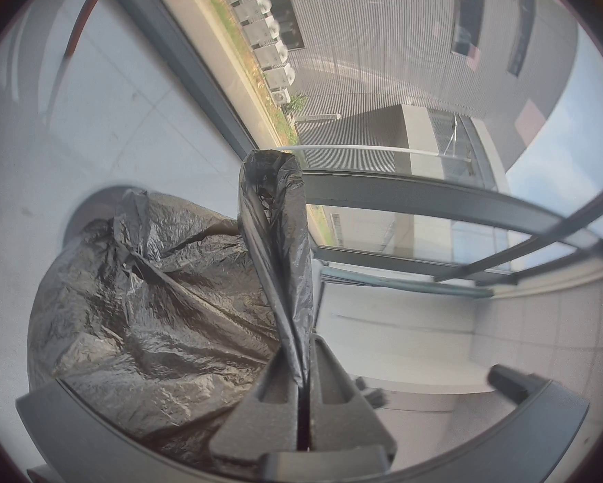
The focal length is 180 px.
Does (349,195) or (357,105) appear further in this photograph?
(349,195)

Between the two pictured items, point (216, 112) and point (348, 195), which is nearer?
point (216, 112)

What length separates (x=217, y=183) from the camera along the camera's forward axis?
668 millimetres

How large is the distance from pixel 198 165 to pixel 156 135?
188mm

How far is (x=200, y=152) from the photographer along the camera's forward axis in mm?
550

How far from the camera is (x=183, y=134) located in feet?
1.530

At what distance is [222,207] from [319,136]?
50.8cm

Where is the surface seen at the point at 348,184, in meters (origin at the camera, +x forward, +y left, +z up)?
(0.824, -0.225, 0.276)

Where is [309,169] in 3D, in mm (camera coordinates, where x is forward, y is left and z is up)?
(892, -43, 373)

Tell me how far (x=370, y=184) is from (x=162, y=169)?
2.713ft

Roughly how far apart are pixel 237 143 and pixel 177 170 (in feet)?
0.939

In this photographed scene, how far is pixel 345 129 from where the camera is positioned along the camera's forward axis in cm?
63.9

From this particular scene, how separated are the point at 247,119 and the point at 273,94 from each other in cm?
15.5

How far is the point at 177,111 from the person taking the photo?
16.35 inches

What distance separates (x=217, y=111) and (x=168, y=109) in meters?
0.178

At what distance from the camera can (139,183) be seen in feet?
1.216

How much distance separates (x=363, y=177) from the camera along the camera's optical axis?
2.662 feet

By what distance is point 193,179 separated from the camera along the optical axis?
55.3cm

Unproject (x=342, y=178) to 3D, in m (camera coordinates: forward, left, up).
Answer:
(0.839, -0.201, 0.309)

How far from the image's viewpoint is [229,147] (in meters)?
0.683
